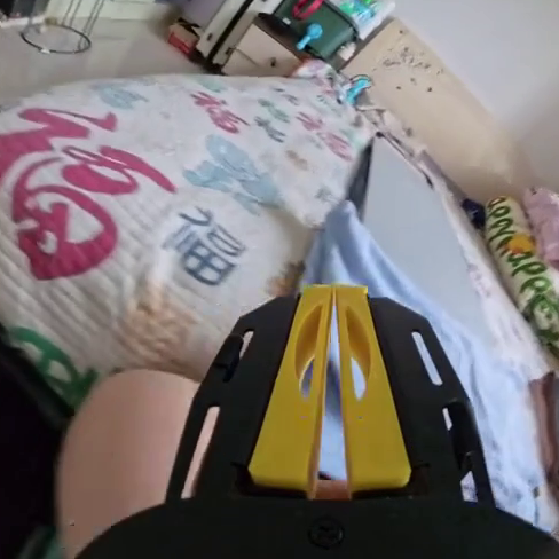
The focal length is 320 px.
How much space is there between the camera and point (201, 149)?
70.7 centimetres

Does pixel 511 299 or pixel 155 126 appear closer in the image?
pixel 155 126

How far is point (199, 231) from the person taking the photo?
54.8 cm

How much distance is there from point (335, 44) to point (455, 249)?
2.582m

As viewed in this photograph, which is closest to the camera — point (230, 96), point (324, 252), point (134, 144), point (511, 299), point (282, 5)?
point (134, 144)

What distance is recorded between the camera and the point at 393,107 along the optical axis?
310.3cm

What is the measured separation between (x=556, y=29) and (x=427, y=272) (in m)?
3.797

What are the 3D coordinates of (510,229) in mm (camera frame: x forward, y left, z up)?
(2480, -2140, 480)

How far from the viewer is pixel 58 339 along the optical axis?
43.5 centimetres

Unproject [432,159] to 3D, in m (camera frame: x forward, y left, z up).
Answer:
(3.237, -1.706, 1.384)

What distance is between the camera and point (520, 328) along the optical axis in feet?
5.786

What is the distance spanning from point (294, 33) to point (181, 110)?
281.4 centimetres

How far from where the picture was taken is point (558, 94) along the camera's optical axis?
2351 millimetres

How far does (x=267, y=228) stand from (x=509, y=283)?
2.379 m

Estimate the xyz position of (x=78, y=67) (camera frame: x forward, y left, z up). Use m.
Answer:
(1.885, 1.589, 1.564)

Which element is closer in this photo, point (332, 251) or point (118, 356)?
point (118, 356)

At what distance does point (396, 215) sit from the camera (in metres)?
1.196

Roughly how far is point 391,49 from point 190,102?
319.6cm

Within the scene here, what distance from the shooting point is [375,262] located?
0.774 m

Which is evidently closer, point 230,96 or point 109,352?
point 109,352

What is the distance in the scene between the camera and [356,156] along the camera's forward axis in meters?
1.534

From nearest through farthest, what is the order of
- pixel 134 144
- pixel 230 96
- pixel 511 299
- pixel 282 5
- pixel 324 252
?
1. pixel 134 144
2. pixel 324 252
3. pixel 230 96
4. pixel 511 299
5. pixel 282 5

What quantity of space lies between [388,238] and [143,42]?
3.365 metres
